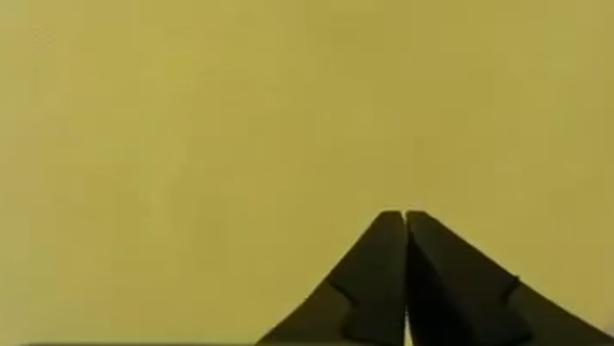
Question: In this picture, how far from the camera is the spot at (113, 91), in m? Round it.
Answer: Around 0.18 metres.

Question: In this picture, how far from the camera is the spot at (171, 137), in m? Round it.
Answer: Around 0.18 metres.

Question: In this picture, how far from the camera is the spot at (70, 316), in m? Round it.
Answer: Around 0.17 metres.

Question: In this picture, how far from the camera is the spot at (407, 182), in m? Round it.
Answer: Around 0.17 metres.

Question: In this picture, how far from the camera is the spot at (82, 329), in m? Round it.
Answer: Around 0.17 metres.

Question: In this picture, how far from the camera is the spot at (604, 295), in m? Round it.
Answer: Around 0.16 metres.

Question: How far is the spot at (404, 148) from me, looking through this camera, in m? Round it.
Answer: Around 0.17 metres.

